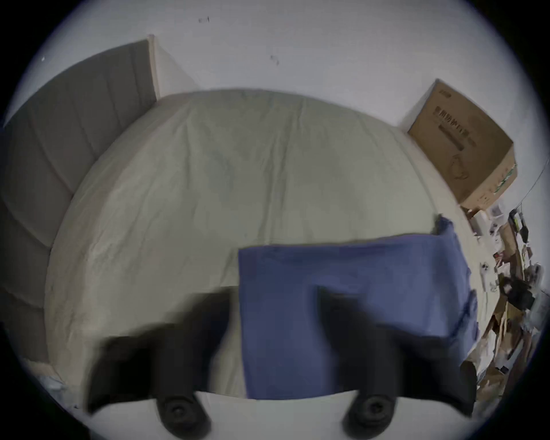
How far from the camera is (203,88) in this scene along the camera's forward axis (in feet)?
1.878

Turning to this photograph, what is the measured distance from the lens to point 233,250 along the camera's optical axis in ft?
0.685

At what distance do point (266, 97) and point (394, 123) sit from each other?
0.794 m

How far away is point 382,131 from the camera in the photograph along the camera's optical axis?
569mm

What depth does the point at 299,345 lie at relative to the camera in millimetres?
133

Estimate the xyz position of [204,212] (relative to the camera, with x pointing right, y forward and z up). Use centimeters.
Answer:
(-10.7, 23.3, 1.3)

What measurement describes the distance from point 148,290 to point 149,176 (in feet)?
0.732

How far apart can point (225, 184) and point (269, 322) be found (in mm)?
221

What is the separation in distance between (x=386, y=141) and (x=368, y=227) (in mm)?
499

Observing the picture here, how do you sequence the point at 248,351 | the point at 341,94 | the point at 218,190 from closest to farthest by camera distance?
the point at 248,351, the point at 218,190, the point at 341,94

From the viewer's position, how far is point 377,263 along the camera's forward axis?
222 mm

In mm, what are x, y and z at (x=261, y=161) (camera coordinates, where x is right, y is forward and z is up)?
(-27, 309, 117)

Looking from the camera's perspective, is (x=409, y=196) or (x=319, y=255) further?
(x=409, y=196)

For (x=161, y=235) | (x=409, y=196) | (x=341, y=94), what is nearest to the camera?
(x=161, y=235)

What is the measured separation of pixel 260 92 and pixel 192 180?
0.588m

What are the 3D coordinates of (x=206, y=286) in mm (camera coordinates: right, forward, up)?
(-85, 180, -81)

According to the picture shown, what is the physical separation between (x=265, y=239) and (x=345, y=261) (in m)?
0.120

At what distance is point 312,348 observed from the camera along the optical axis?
0.434 feet

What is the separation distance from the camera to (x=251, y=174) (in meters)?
0.285

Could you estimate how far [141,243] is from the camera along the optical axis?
0.628ft

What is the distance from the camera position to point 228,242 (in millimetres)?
214

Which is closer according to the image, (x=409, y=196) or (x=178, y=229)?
(x=178, y=229)

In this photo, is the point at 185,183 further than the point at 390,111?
No
